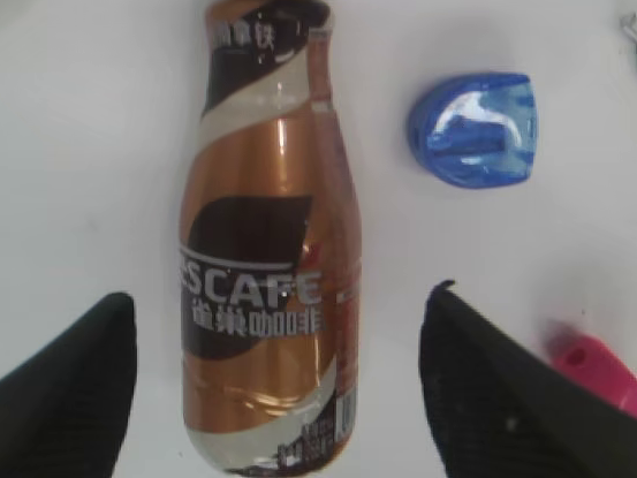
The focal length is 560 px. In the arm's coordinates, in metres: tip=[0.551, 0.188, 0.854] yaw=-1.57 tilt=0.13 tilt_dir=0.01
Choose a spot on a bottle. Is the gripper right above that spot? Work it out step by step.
Bottle: at (270, 229)
Going straight down, the gripper lands at: (278, 270)
Gap right in the image ≈ -0.003 m
Gap up in the image ≈ 0.011 m
Image right, in the arm's axes = (cos(yaw), sin(yaw)) = (cos(-1.57), sin(-1.57)) = (0.001, -1.000)
Image up, in the arm's axes = (-sin(yaw), cos(yaw)) = (1.000, 0.001)
Move = gap right × image right + gap up × image up = -0.003 × (0.001, -1.000) + 0.011 × (1.000, 0.001) = (0.011, 0.003) m
Target = tip + move = (0.551, 0.188) + (0.011, 0.003) = (0.562, 0.191) m
Distance to move = √(0.011² + 0.003²) = 0.011 m
Lined up (within 0.02 m)? 0.011 < 0.02, so yes
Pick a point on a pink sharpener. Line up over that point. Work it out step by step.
Pink sharpener: at (586, 362)
Going straight down, the gripper lands at: (278, 270)
Gap right in the image ≈ 0.108 m
Gap up in the image ≈ -0.048 m
Image right, in the arm's axes = (cos(yaw), sin(yaw)) = (cos(-1.57), sin(-1.57)) = (0.001, -1.000)
Image up, in the arm's axes = (-sin(yaw), cos(yaw)) = (1.000, 0.001)
Move = gap right × image right + gap up × image up = 0.108 × (0.001, -1.000) + (-0.048) × (1.000, 0.001) = (-0.048, -0.108) m
Target = tip + move = (0.551, 0.188) + (-0.048, -0.108) = (0.503, 0.080) m
Distance to move = √((-0.048)² + (-0.108)²) = 0.118 m
Lined up before the move (within 0.02 m)? 0.118 ≥ 0.02, so no
